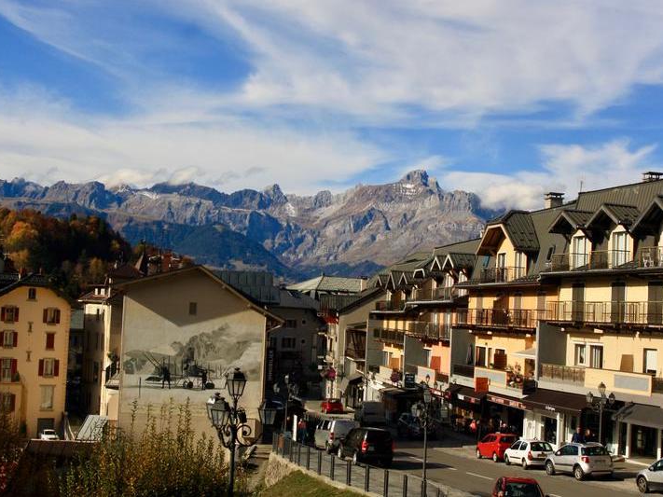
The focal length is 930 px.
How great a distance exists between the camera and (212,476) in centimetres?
2778

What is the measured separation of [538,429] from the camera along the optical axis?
177 feet

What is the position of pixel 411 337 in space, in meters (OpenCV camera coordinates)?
(6.76, 7.47, 78.06)

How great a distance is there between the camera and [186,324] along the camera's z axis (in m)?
59.6

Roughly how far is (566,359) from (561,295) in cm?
361

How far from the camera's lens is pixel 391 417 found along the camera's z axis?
75.0 m

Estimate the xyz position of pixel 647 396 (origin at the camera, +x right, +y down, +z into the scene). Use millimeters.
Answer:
(14634, 6865, 42836)

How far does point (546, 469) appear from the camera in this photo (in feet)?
135

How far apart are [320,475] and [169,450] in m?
11.9

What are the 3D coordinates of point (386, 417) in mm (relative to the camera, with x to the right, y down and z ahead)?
(4309, 13224, 72498)

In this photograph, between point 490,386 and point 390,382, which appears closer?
point 490,386

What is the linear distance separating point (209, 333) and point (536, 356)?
68.4ft

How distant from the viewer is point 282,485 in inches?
1602

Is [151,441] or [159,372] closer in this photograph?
[151,441]

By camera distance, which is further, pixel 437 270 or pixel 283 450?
pixel 437 270

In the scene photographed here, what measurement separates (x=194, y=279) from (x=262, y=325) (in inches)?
212

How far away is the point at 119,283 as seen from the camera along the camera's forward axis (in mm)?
58350

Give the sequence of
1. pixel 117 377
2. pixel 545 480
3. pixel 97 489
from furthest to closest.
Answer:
pixel 117 377 > pixel 545 480 > pixel 97 489

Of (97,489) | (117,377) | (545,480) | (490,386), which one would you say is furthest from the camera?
(117,377)

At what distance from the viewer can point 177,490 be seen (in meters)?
26.5

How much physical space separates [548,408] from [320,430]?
39.7 feet

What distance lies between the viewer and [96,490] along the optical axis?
87.6 ft

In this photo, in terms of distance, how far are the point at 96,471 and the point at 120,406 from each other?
31.0 metres
